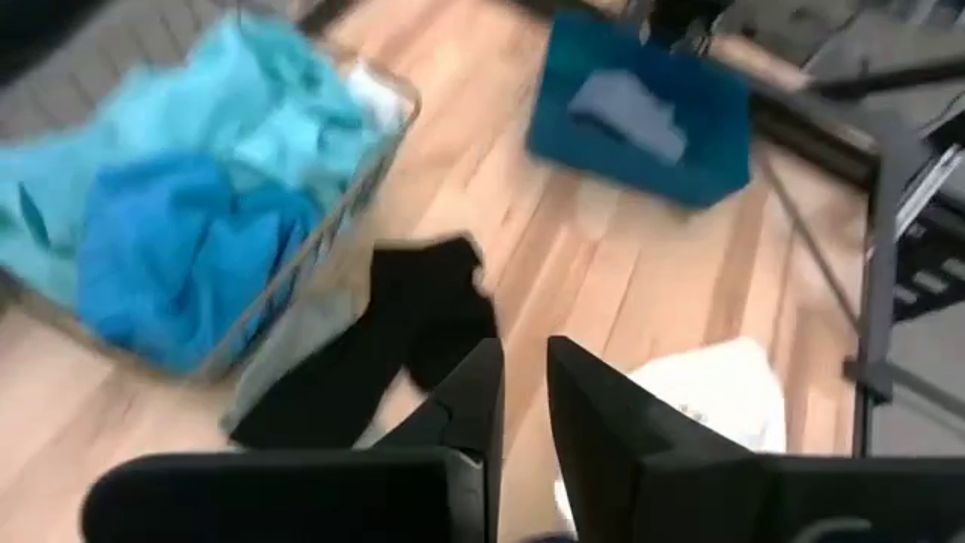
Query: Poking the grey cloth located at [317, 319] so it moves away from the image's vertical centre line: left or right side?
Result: right
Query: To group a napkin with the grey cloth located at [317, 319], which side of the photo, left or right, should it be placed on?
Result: left
